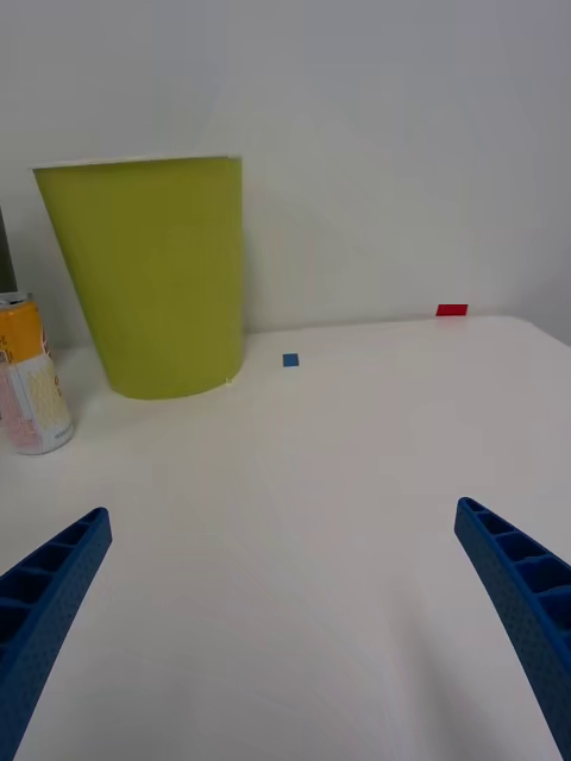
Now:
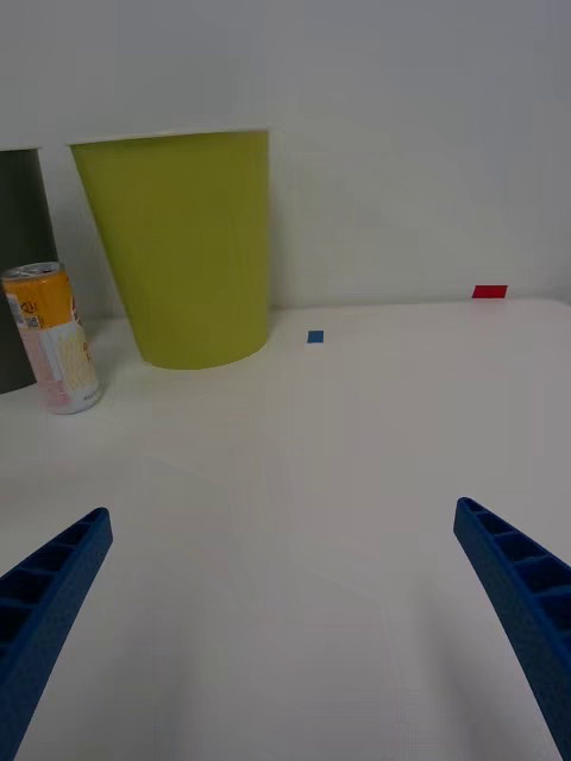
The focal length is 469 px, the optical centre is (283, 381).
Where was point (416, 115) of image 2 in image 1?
[379, 142]
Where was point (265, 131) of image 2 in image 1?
[238, 158]
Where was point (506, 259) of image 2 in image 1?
[466, 278]
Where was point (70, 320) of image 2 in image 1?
[41, 353]
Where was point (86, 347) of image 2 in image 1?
[57, 382]
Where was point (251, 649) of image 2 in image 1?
[281, 701]
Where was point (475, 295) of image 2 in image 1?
[438, 313]
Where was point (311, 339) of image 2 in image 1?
[286, 362]
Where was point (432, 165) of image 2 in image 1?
[395, 190]
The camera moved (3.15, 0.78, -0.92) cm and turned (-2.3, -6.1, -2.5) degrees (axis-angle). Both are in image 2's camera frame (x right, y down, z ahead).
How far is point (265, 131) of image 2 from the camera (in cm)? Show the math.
In image 1: (238, 158)
Lens distortion: small
Corrected for the turn = (238, 158) rotated by (2.3, 6.1, 2.5) degrees = (298, 135)
Disparity in x = 298 - 265 = 33 px
Pixels from centre = 298 - 283 = 15 px
Depth = (focal length * move right - pixels from centre * move ahead) / disparity = (469 * 3.15 - 15 * (-0.92)) / 33 = (1477.35 - (-13.8)) / 33 = 1491.15 / 33 = 45.2 cm
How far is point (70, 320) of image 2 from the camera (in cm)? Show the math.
In image 1: (41, 353)
Lens distortion: small
Corrected for the turn = (41, 353) rotated by (2.3, 6.1, 2.5) degrees = (102, 327)
Disparity in x = 102 - 70 = 32 px
Pixels from centre = 102 - 283 = -181 px
Depth = (focal length * move right - pixels from centre * move ahead) / disparity = (469 * 3.15 - (-181) * (-0.92)) / 32 = (1477.35 - 166.52) / 32 = 1310.83 / 32 = 41.0 cm
